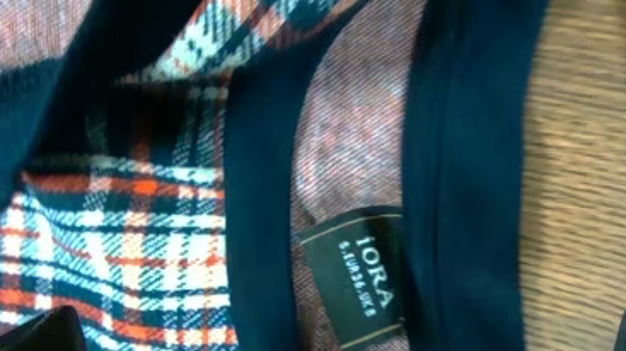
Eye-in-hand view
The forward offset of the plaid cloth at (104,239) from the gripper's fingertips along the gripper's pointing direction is 1.7 inches.
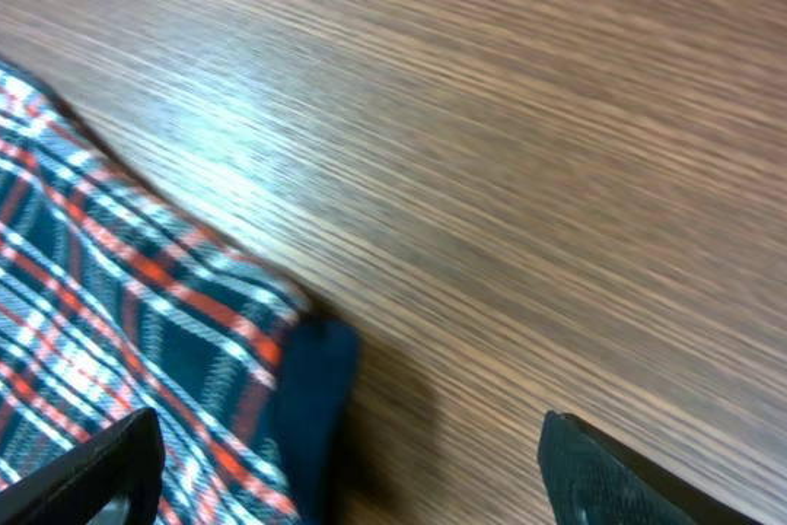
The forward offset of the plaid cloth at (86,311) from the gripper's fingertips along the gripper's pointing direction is 2.8 inches.
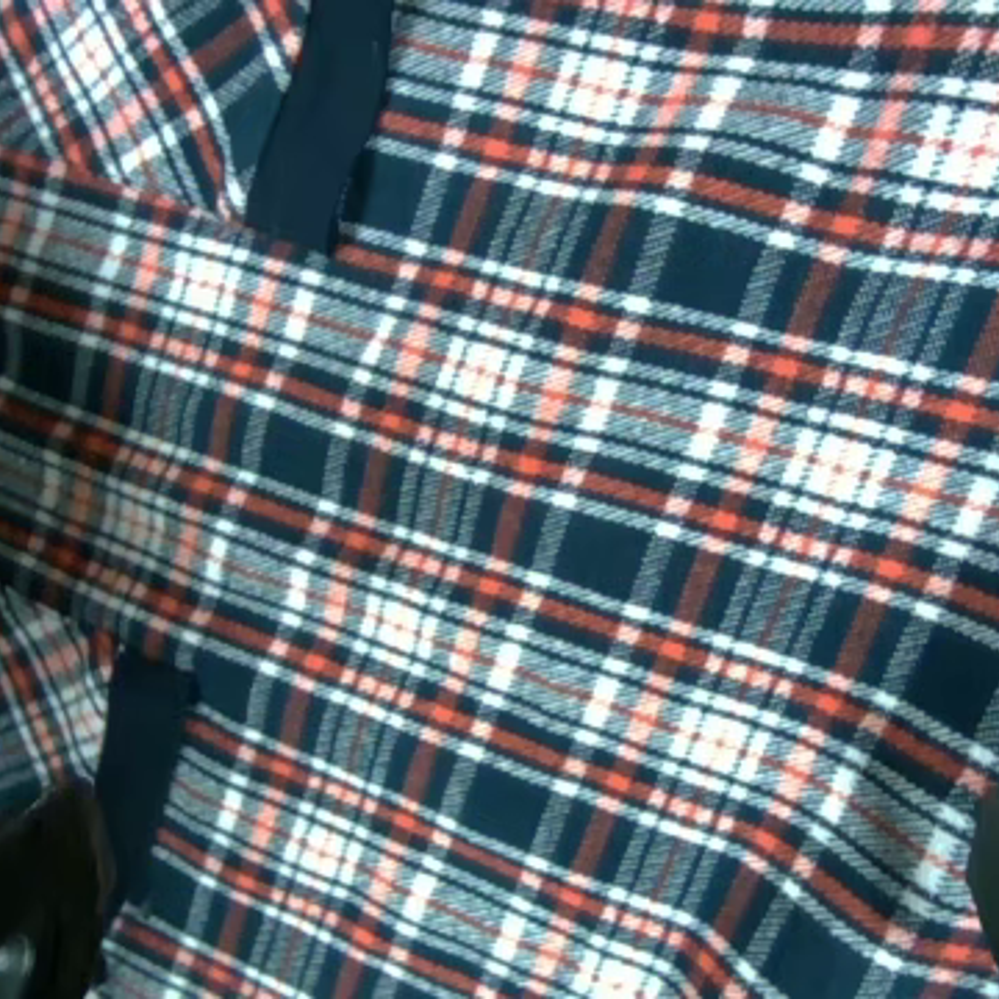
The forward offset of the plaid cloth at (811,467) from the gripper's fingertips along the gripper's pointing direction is 4.9 inches.
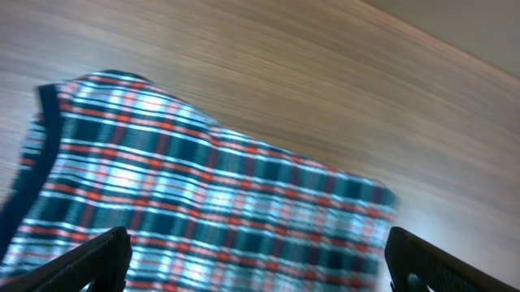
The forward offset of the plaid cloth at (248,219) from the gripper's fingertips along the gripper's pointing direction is 5.1 inches.
